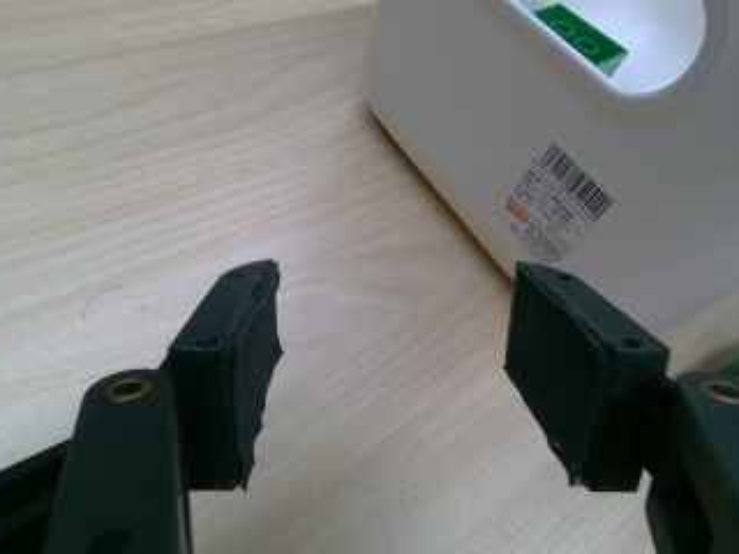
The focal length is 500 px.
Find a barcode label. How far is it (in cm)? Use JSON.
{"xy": [578, 185], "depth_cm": 14.0}
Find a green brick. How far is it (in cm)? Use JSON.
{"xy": [585, 33], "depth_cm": 25.4}
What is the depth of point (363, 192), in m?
0.207
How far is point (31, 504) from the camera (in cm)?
6.4
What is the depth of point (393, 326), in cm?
17.4
